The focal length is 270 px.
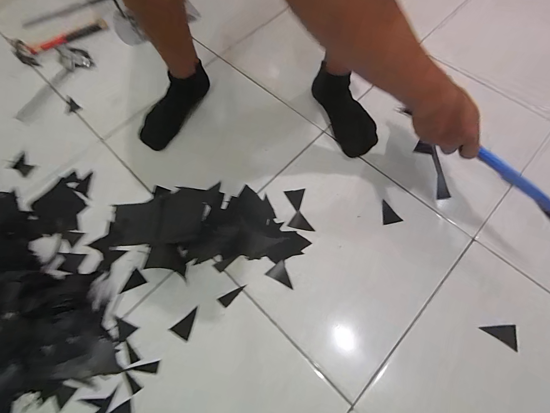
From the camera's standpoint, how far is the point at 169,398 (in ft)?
1.514

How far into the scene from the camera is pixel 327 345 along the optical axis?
1.589 feet

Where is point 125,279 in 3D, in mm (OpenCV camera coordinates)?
(-303, 149, 549)

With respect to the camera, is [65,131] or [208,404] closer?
[208,404]

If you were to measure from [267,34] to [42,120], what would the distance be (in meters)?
0.669

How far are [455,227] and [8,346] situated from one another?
0.847 m

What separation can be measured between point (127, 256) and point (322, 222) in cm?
41.6

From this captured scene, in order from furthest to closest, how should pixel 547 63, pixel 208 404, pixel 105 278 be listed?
1. pixel 547 63
2. pixel 105 278
3. pixel 208 404

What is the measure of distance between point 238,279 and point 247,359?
140 mm

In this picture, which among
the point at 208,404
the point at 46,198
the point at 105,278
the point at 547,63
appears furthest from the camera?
the point at 547,63

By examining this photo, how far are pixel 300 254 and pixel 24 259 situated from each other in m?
0.553

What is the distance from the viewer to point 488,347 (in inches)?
18.55

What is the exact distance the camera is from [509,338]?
475 mm

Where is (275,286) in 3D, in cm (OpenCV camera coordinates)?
(0.0, 15.5, 52.2)

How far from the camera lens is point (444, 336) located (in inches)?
19.11

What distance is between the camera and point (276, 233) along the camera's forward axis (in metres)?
0.570

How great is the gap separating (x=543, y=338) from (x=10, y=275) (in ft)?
3.169

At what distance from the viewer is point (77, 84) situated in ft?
2.484

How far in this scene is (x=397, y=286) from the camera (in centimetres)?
52.8

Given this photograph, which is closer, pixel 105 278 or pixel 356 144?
pixel 105 278

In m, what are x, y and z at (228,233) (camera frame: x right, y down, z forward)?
(-0.099, 0.057, 0.577)

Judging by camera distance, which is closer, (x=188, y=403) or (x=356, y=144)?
(x=188, y=403)

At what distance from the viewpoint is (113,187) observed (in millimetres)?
626
